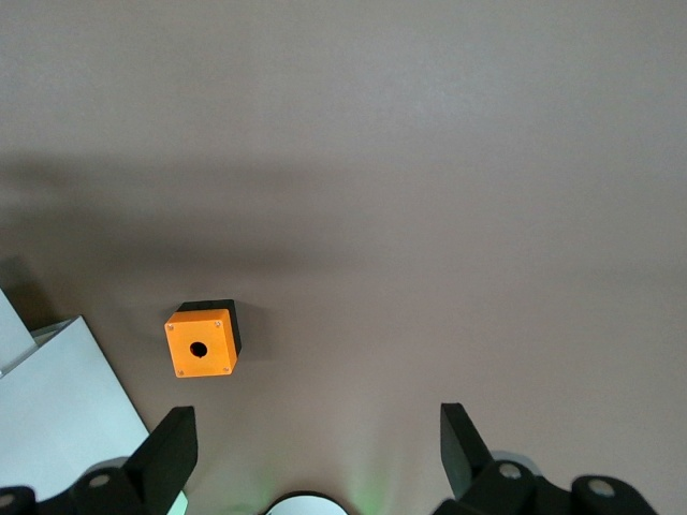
From the wrist camera view, how far is the orange box seen at (200,347) from the fingertips in cm? Format: JSON Answer: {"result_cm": 40.6}
